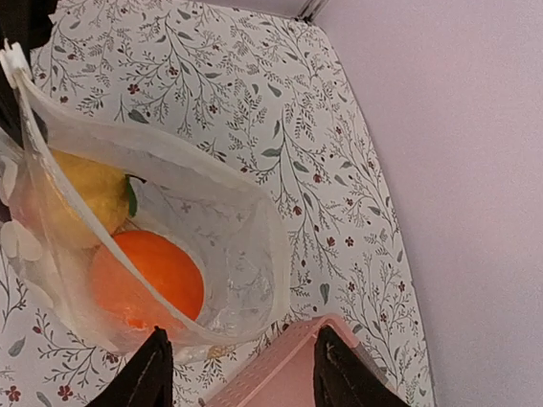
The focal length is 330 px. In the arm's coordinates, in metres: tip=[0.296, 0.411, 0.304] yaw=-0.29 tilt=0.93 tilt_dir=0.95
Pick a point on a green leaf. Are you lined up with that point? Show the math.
Green leaf: pixel (135, 115)
Going straight down, the gripper lands at: (140, 319)
Error right in the image: about -0.029 m
Error up in the image: about 0.271 m
Image right, in the arm's axes = (cos(yaw), sin(yaw)) = (cos(-0.29), sin(-0.29)) = (0.958, -0.286)
Image up, in the arm's axes = (-sin(yaw), cos(yaw)) = (0.286, 0.958)
Move = error right * image right + error up * image up = -0.029 * (0.958, -0.286) + 0.271 * (0.286, 0.958) = (0.050, 0.268) m
Target = tip + move = (0.296, 0.411) + (0.050, 0.268) = (0.346, 0.679) m
Length of the move = sqrt(0.050^2 + 0.268^2) = 0.273 m
Lined up (within 0.02 m)? 0.273 >= 0.02, so no
